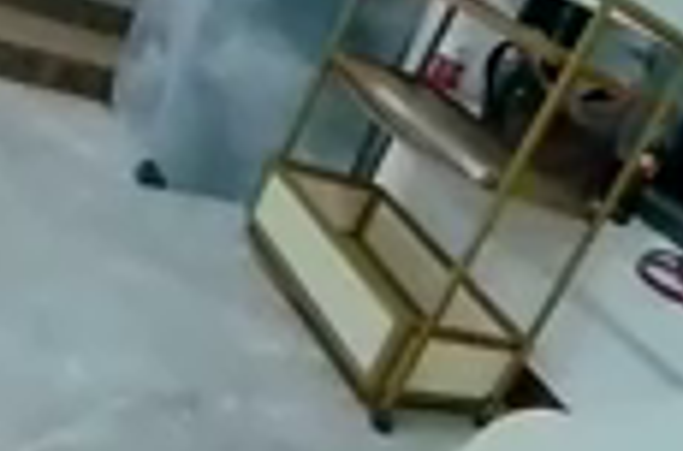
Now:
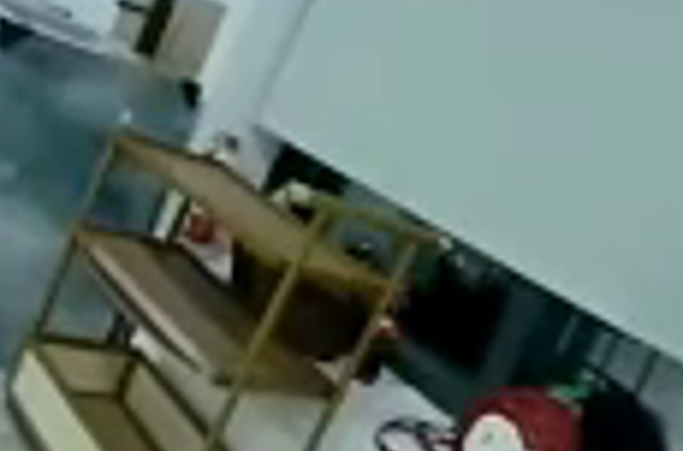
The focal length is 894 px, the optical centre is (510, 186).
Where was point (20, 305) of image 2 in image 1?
[264, 137]
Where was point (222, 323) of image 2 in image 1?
[476, 150]
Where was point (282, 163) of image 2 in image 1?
[535, 2]
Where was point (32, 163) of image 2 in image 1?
out of view
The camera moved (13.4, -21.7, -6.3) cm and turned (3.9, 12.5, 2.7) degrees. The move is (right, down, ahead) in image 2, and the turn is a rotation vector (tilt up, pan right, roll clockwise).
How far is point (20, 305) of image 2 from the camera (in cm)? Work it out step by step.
Same point in image 1: (264, 137)
Lens distortion: too large to triangulate
Depth ≈ 187.3 cm
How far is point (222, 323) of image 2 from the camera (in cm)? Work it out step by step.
Same point in image 1: (476, 150)
Lens distortion: too large to triangulate
Depth ≈ 158.5 cm
